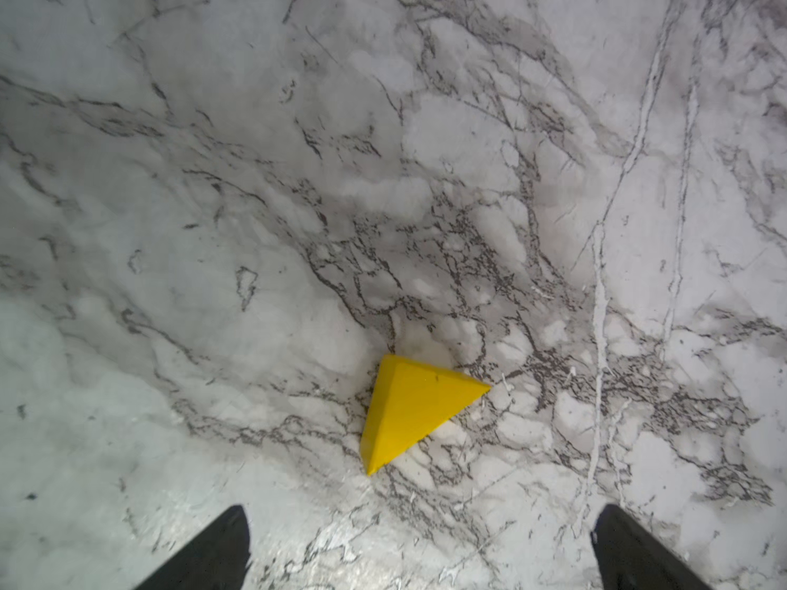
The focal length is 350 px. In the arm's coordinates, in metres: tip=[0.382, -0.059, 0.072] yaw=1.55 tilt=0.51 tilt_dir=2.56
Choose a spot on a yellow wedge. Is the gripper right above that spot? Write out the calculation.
Yellow wedge: pixel (410, 408)
Going straight down, the gripper lands at: (386, 466)
Error right in the picture ≈ 0.010 m
Error up in the picture ≈ 0.019 m
Picture right, in the arm's axes = (cos(yaw), sin(yaw)) = (cos(1.55), sin(1.55)) = (0.021, 1.000)
Picture up, in the arm's axes = (-sin(yaw), cos(yaw)) = (-1.000, 0.021)
Move = error right · picture right + error up · picture up = 0.010 · (0.021, 1.000) + 0.019 · (-1.000, 0.021) = (-0.019, 0.010) m
New position = tip + move = (0.382, -0.059) + (-0.019, 0.010) = (0.363, -0.049) m
Length of the move = √((-0.019)² + 0.010²) = 0.021 m
Lined up (within 0.02 m)? 0.021 ≥ 0.02, so no
